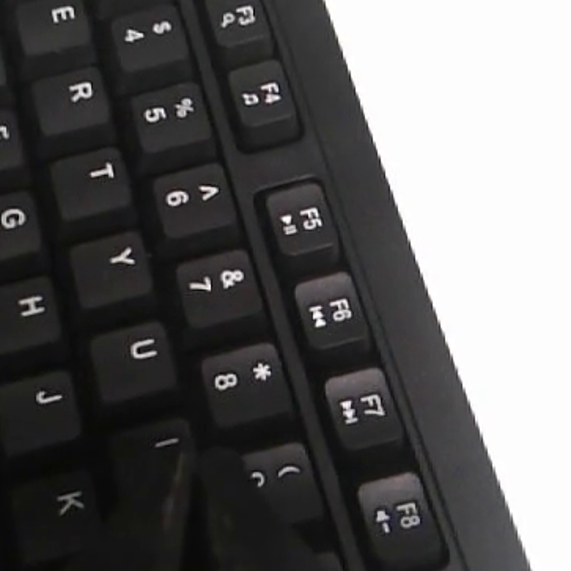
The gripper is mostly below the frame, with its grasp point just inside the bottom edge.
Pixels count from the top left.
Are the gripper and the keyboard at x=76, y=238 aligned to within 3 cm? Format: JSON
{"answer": false}

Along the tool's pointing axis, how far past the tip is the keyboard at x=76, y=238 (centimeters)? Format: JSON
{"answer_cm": 4.8}

